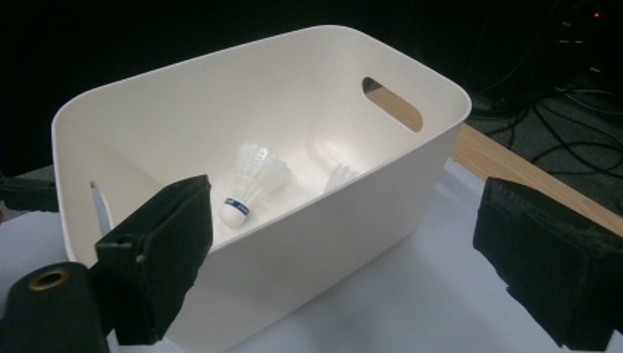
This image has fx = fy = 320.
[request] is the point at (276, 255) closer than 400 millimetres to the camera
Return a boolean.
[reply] True
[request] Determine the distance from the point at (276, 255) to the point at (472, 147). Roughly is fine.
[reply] 362 millimetres
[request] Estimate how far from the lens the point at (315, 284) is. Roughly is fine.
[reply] 244 millimetres
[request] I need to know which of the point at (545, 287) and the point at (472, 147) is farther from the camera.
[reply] The point at (472, 147)
